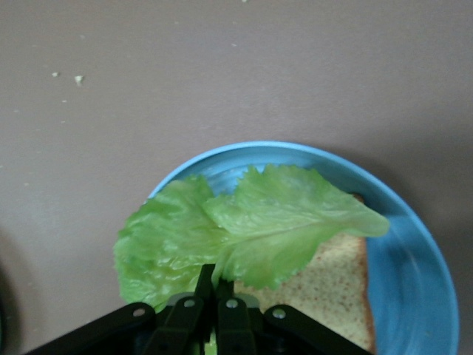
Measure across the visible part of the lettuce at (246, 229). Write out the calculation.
Actual size ≈ 14.3 cm
Edges: (114, 254), (365, 207)
Size in the image = √((365 - 114)² + (254 - 207)²) = 255 px
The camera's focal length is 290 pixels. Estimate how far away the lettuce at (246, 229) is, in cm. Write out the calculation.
Distance from the camera = focal length × actual size / size in the image = 290 × 14.3 / 255 = 16.3 cm
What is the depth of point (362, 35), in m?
0.16
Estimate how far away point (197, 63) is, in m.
0.19
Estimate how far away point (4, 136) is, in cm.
26.4
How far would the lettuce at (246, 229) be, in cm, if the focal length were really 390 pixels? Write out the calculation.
Distance from the camera = focal length × actual size / size in the image = 390 × 14.3 / 255 = 21.9 cm
